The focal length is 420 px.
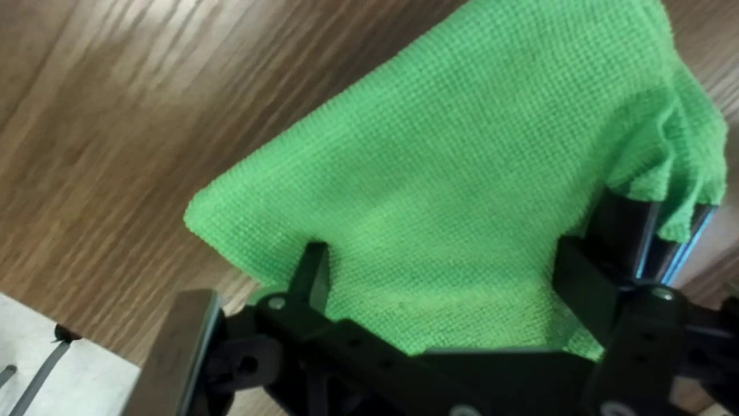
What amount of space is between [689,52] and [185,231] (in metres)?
0.185

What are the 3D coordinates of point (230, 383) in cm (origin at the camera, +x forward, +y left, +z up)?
(11.2, 3.7, -4.6)

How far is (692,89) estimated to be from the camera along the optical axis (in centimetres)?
12.9

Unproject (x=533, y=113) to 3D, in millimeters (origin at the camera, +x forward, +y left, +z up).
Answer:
(133, -51, 30)

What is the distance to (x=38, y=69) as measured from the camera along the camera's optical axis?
13.7cm

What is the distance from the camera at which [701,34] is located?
136 mm

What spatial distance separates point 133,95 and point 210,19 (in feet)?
0.121

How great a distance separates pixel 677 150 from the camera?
12.9 centimetres

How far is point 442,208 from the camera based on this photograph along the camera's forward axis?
14.4 centimetres

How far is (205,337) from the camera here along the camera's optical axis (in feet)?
0.319

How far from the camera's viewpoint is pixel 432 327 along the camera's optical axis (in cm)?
16.1

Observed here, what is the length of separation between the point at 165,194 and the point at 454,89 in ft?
0.352

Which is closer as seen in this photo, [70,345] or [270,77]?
[270,77]

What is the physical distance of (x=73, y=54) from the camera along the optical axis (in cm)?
13.5

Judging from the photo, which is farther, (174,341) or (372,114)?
(372,114)

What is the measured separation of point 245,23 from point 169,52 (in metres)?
0.027
